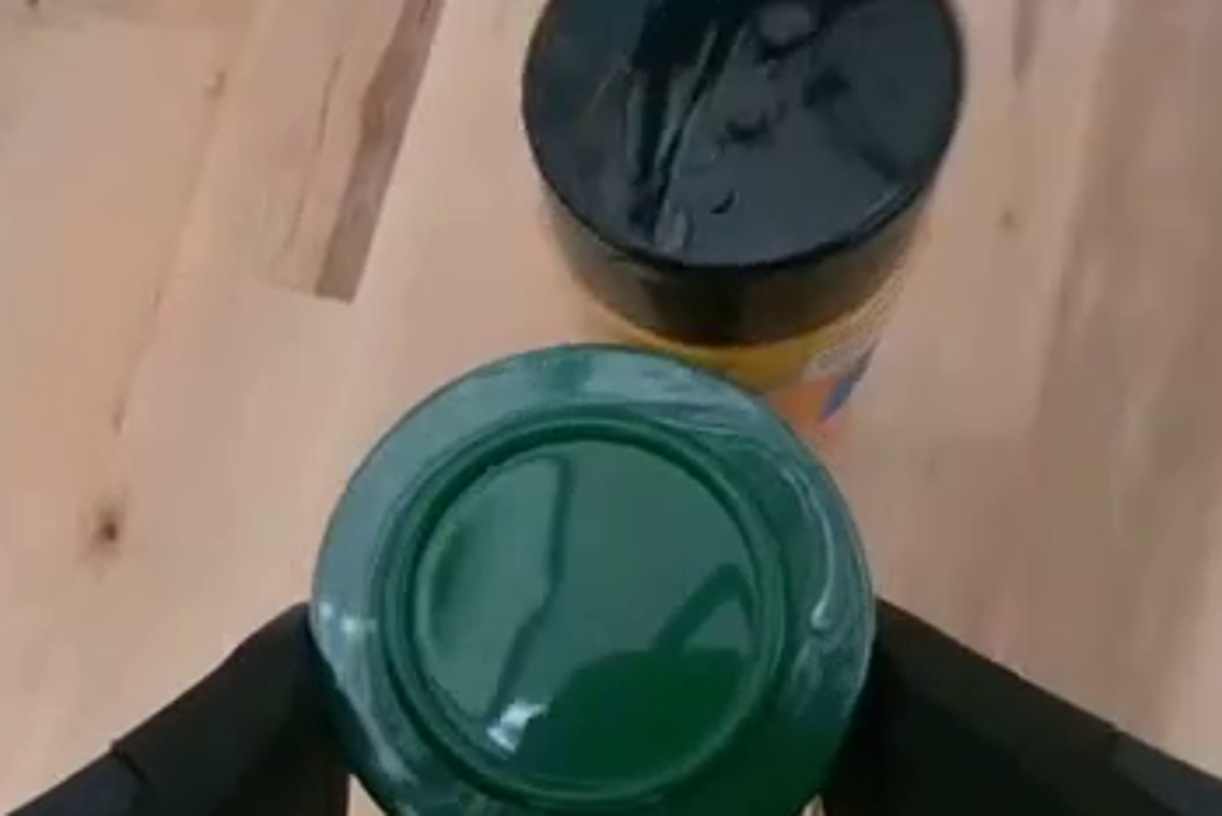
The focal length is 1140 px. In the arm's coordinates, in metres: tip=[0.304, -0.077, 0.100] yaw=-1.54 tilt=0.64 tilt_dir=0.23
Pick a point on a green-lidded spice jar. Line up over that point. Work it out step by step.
Green-lidded spice jar: pixel (589, 600)
Going straight down, the gripper lands at: (572, 661)
Offset right in the picture ≈ 0.003 m
Offset up in the picture ≈ 0.003 m
Picture right, in the arm's axes = (cos(yaw), sin(yaw)) = (cos(-1.54), sin(-1.54)) = (0.031, -1.000)
Picture up, in the arm's axes = (-sin(yaw), cos(yaw)) = (1.000, 0.031)
Move = offset right · picture right + offset up · picture up = 0.003 · (0.031, -1.000) + 0.003 · (1.000, 0.031) = (0.003, -0.003) m
Target = tip + move = (0.304, -0.077) + (0.003, -0.003) = (0.307, -0.080) m
Length of the move = √(0.003² + (-0.003)²) = 0.004 m
Lined up before the move (within 0.02 m)? 0.004 < 0.02, so yes
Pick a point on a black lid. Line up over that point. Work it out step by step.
Black lid: pixel (744, 82)
Going straight down, the gripper lands at: (572, 661)
Offset right in the picture ≈ 0.020 m
Offset up in the picture ≈ 0.056 m
Picture right, in the arm's axes = (cos(yaw), sin(yaw)) = (cos(-1.54), sin(-1.54)) = (0.031, -1.000)
Picture up, in the arm's axes = (-sin(yaw), cos(yaw)) = (1.000, 0.031)
Move = offset right · picture right + offset up · picture up = 0.020 · (0.031, -1.000) + 0.056 · (1.000, 0.031) = (0.057, -0.018) m
Target = tip + move = (0.304, -0.077) + (0.057, -0.018) = (0.361, -0.095) m
Length of the move = √(0.057² + (-0.018)²) = 0.060 m
Lined up before the move (within 0.02 m)? 0.060 ≥ 0.02, so no
